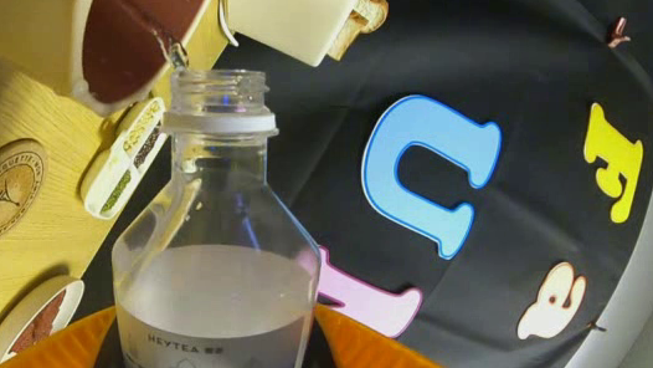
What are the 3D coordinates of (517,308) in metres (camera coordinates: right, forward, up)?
(0.486, 0.882, -0.355)

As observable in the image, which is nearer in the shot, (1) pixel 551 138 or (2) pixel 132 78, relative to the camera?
(2) pixel 132 78

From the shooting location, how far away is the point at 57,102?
23.1 centimetres

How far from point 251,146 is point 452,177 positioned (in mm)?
792

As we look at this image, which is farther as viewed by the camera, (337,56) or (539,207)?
(539,207)

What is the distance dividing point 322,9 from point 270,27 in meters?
0.101

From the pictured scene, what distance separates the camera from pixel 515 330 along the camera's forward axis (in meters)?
0.881

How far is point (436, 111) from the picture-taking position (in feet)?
2.757

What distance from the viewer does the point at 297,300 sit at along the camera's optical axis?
0.106 meters

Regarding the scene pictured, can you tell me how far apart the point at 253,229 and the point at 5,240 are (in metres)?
0.247

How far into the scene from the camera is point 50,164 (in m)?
0.249

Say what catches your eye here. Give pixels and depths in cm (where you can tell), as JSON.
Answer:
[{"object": "small round dish", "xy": [35, 321]}, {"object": "round wooden coaster", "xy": [0, 192], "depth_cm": 19.4}]

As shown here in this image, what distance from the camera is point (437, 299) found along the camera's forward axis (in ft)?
2.670

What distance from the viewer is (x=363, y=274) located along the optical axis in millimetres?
768

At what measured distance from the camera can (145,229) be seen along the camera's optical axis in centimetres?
10.0

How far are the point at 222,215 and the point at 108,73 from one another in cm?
5.8

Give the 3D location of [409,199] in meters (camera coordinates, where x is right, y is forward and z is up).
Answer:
(0.166, 0.804, -0.038)

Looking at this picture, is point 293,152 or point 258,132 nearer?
point 258,132
